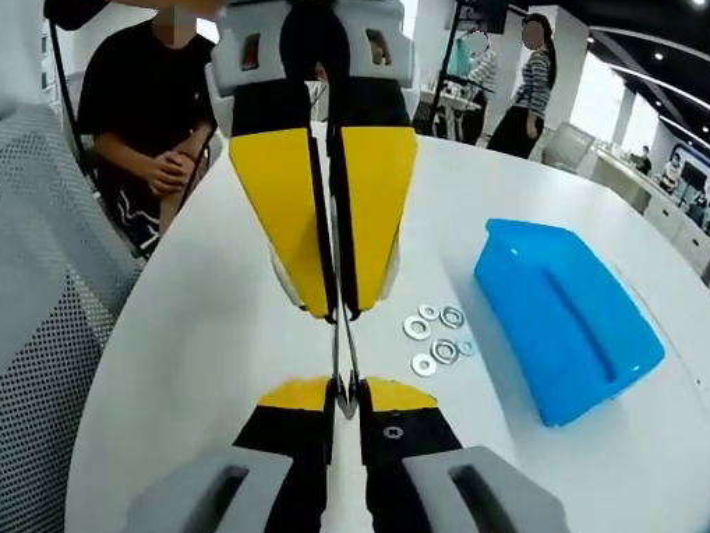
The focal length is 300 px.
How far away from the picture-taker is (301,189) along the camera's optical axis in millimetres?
65

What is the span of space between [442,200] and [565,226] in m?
0.221

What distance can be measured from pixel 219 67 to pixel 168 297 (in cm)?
15.9

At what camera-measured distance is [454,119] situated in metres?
1.964

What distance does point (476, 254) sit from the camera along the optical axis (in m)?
0.272

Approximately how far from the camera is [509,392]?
0.522ft

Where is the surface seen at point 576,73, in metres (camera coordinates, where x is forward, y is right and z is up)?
(2.546, 3.142, 2.610)

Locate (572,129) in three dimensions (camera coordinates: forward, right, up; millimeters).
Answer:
(1921, 1998, 1203)

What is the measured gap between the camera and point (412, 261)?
24.9 centimetres

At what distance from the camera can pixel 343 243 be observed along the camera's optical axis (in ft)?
0.233

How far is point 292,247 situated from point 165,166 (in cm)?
68.6

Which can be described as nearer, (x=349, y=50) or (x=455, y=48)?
(x=349, y=50)

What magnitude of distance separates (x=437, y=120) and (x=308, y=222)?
234.7 cm

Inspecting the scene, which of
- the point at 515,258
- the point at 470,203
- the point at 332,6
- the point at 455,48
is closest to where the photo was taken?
the point at 332,6

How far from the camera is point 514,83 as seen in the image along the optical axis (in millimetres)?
3466

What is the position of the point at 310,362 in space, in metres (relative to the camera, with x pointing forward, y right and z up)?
(0.162, -0.025, -0.055)

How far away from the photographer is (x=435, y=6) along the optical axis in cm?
286.1

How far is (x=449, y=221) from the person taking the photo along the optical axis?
31.5 centimetres

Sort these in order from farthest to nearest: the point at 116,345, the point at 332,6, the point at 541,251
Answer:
the point at 541,251 > the point at 116,345 > the point at 332,6

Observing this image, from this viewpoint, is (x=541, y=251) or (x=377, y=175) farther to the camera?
(x=541, y=251)

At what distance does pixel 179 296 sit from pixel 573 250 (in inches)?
13.60

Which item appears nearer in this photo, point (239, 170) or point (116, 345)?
point (239, 170)

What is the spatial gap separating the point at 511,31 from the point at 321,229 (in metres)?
5.180
